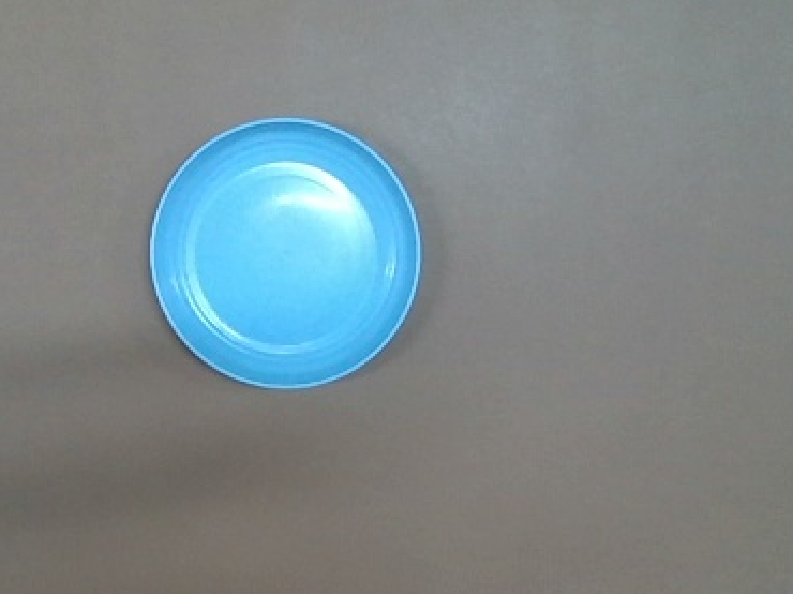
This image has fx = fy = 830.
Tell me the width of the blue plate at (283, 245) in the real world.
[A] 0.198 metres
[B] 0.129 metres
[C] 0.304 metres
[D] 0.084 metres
A
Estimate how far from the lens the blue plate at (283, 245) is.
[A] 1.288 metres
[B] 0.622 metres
B
